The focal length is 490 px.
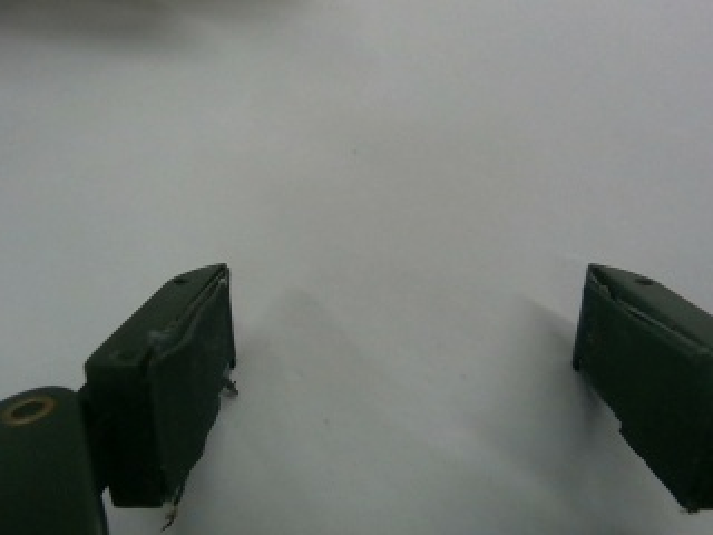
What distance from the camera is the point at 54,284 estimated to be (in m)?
0.13

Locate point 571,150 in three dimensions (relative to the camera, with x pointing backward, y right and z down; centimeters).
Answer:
(-15.3, 6.9, -3.7)

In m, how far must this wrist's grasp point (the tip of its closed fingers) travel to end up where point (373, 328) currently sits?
0.02

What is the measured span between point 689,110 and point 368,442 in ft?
0.51

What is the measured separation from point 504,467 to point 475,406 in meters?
0.01

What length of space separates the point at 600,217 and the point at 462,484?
0.09 meters

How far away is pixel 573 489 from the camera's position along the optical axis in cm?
11.2

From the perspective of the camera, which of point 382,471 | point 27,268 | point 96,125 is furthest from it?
point 96,125

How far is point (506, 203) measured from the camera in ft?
0.48

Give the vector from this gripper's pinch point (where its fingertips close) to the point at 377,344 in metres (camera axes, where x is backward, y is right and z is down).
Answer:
(-0.013, -0.005, 0.013)

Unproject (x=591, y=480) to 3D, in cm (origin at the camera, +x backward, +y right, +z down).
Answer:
(-11.3, 5.6, 5.0)

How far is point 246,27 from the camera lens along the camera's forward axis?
0.590ft

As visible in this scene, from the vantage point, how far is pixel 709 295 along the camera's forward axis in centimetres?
13.3

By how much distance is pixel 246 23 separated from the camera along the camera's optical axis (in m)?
0.18

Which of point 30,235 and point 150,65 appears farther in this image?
point 150,65

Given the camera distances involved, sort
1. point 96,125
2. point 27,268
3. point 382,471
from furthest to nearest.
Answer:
1. point 96,125
2. point 27,268
3. point 382,471

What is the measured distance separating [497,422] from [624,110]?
11.9cm

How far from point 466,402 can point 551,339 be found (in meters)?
0.03

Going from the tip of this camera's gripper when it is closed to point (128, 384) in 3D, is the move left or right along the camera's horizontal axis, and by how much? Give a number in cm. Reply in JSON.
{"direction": "left", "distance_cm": 4.1}

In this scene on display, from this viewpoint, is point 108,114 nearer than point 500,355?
No

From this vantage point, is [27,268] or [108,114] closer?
[27,268]

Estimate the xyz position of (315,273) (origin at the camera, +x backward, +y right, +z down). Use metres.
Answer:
(-0.133, -0.011, 0.002)

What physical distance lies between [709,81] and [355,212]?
0.462 feet

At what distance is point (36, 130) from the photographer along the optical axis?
0.16m

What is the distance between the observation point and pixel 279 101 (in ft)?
0.54

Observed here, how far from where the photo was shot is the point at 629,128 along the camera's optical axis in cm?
16.1

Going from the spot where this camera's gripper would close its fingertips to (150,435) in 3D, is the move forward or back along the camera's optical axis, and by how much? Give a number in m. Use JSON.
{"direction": "back", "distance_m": 0.046}
